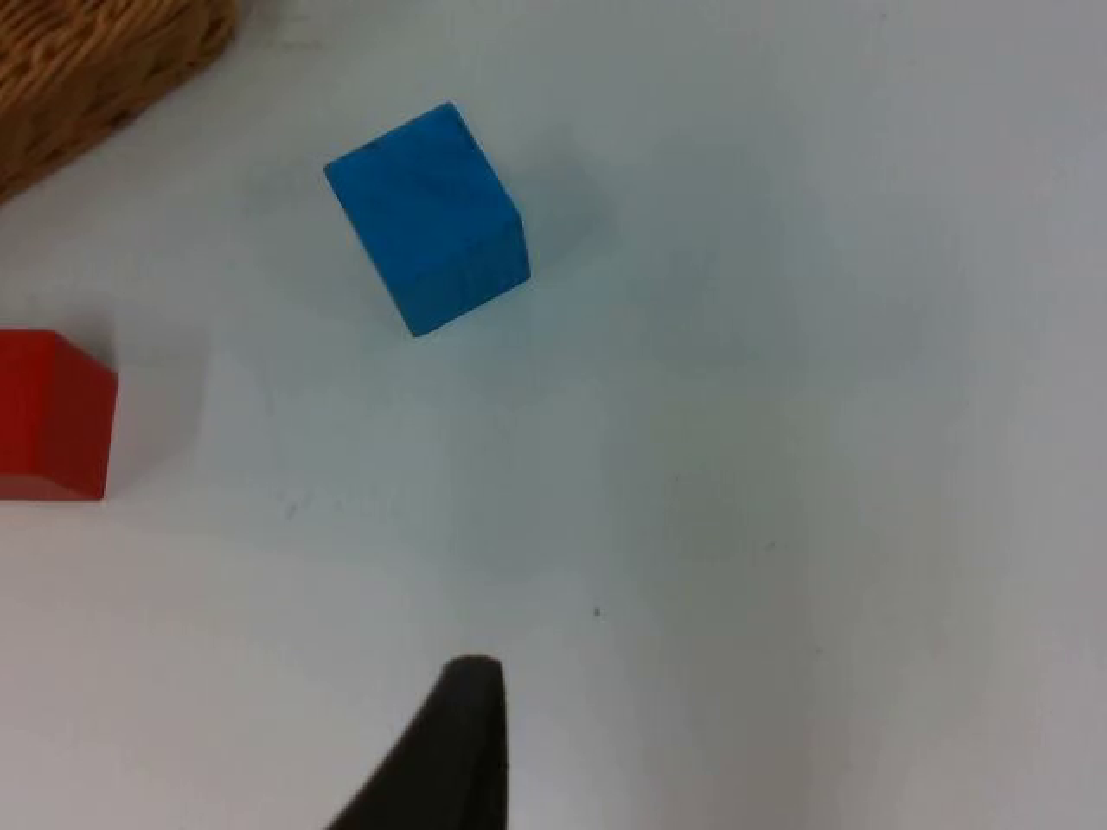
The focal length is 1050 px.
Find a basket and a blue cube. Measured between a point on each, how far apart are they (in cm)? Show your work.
Basket: at (94, 70), depth ≈ 36.4 cm
Blue cube: at (426, 215), depth ≈ 34.8 cm
Gap in the image plane ≈ 12.6 cm
Depth gap = 36.4 - 34.8 = 1.6 cm
Straight-line distance = √(gap in the image plane² + depth gap²) = √(12.6² + 1.6²) = 12.7 cm
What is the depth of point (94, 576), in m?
0.369
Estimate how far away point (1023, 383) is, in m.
0.373
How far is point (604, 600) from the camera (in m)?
0.359
